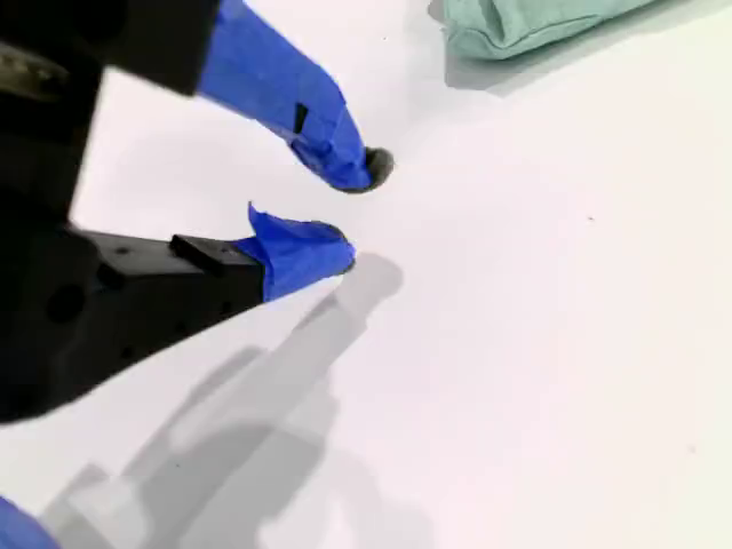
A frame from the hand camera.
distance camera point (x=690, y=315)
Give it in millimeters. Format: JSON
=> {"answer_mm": 102}
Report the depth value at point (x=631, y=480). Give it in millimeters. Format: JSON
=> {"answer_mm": 90}
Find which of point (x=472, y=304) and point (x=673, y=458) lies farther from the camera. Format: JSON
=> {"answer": "point (x=472, y=304)"}
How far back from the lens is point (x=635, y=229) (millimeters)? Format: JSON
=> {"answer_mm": 119}
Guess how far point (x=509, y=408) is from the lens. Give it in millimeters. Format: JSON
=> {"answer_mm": 107}
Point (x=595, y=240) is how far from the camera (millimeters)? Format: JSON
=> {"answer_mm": 122}
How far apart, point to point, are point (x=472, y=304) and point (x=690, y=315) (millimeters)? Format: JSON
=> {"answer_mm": 50}
